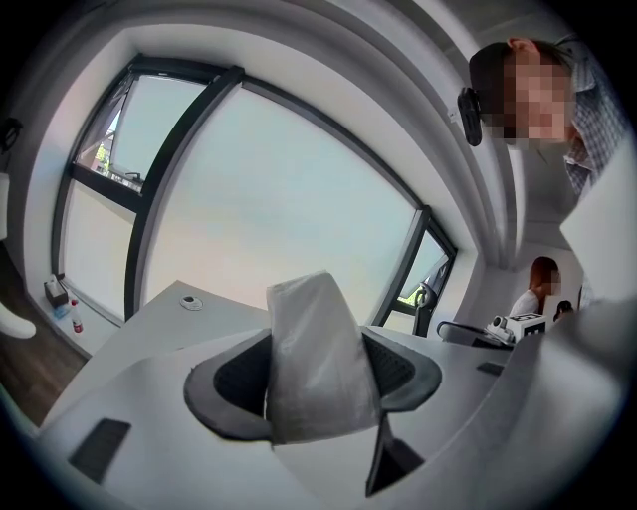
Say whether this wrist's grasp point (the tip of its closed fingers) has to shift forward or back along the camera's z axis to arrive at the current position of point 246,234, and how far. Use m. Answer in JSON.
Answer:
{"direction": "forward", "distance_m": 0.586}

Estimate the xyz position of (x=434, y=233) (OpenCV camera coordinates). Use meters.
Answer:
(1.100, -0.198, 1.199)

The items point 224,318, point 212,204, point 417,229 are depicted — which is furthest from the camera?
point 417,229

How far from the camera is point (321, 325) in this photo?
9.5 cm

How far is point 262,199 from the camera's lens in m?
0.693

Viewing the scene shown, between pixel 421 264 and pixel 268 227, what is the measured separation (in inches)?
60.34

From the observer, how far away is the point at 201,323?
0.935 feet

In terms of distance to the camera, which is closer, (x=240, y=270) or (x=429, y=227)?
(x=240, y=270)

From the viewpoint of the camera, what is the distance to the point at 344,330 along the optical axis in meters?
0.093

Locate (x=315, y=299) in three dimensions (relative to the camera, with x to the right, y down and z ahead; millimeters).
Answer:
(-2, 32, 103)

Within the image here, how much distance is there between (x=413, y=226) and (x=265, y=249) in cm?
112.4

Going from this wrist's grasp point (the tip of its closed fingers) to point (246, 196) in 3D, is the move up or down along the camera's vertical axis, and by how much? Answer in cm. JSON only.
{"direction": "up", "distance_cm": 33.5}

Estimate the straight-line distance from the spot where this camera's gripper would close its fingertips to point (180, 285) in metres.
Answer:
0.503

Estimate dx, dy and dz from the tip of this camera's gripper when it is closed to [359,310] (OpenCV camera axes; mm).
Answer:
(309, 367, 959)

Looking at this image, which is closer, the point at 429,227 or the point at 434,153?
the point at 434,153

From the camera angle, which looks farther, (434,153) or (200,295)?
(434,153)

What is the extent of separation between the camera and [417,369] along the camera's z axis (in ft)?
0.163

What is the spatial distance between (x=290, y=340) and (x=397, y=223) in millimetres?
1184

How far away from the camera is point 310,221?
80.3 cm

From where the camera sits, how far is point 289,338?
93 mm

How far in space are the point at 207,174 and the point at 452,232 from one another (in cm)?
193.4

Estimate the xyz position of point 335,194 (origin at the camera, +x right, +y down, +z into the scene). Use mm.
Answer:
(105, -346, 828)

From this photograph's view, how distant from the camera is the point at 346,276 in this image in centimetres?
96.1

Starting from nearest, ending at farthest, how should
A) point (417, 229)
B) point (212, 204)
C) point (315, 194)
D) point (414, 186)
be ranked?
point (212, 204), point (315, 194), point (414, 186), point (417, 229)

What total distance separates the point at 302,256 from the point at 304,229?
14.8 centimetres

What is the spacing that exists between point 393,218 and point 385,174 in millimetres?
321

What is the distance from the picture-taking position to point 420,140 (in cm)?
58.1
